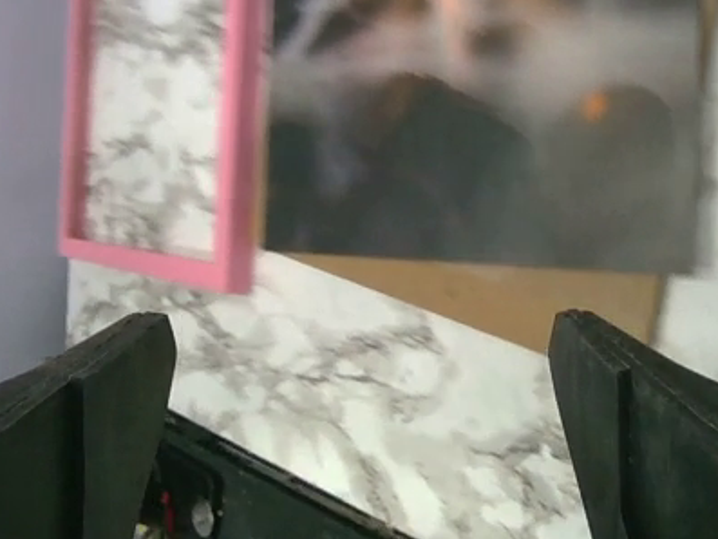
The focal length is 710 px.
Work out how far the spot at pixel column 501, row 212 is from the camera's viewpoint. Looks like 35 cm.
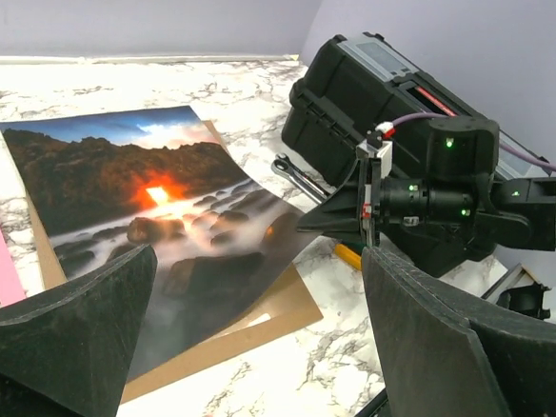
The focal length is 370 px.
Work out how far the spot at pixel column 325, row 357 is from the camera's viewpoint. Looks like 47 cm.
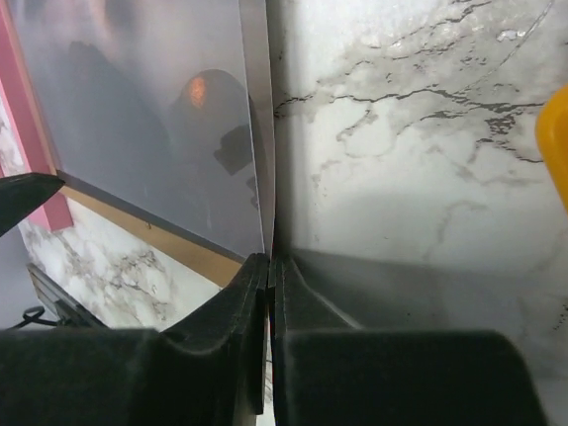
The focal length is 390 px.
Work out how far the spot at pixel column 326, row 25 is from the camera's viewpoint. Looks like 11 cm.
